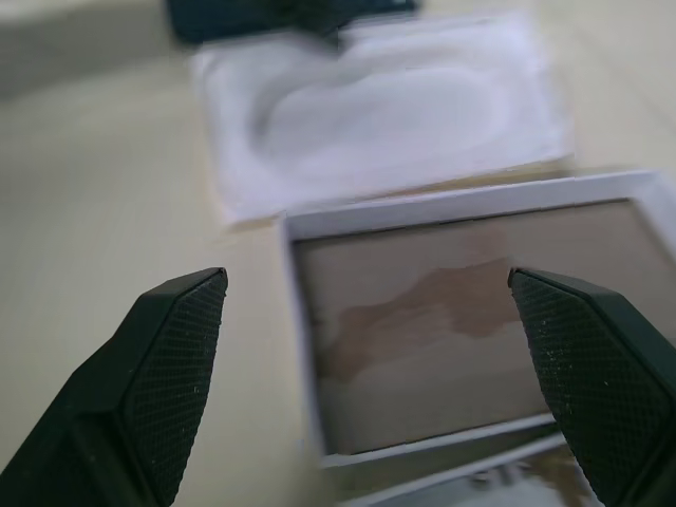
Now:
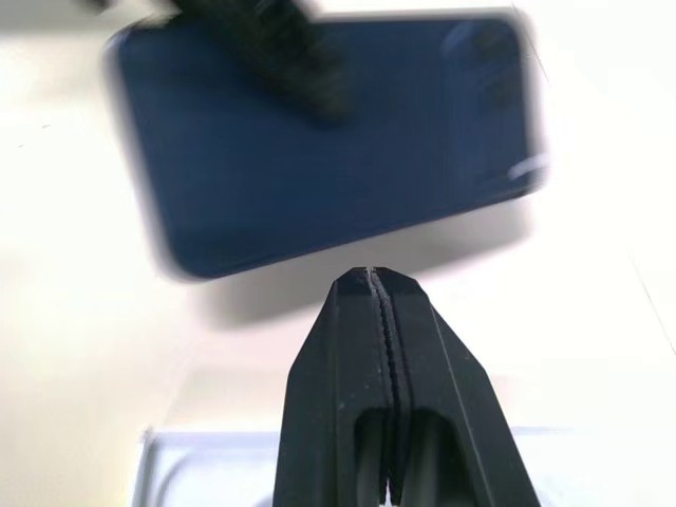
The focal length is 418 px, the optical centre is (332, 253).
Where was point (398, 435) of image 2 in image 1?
out of view
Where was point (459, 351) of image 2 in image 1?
on the gripper
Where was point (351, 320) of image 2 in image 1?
on the gripper
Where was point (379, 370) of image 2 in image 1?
on the gripper
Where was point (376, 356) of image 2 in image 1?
on the gripper
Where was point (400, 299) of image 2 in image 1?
on the gripper
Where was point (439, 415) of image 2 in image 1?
on the gripper
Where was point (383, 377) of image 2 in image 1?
on the gripper
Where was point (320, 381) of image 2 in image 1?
on the gripper
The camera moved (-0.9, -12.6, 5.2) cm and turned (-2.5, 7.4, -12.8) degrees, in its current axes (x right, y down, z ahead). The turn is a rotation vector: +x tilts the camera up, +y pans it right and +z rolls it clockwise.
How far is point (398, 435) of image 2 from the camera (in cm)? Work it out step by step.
In image 1: out of view, so can't triangulate
Depth ≈ 5.9 cm
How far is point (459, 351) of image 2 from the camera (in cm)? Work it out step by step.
In image 1: it moves with the camera, so can't triangulate
Depth ≈ 6.7 cm
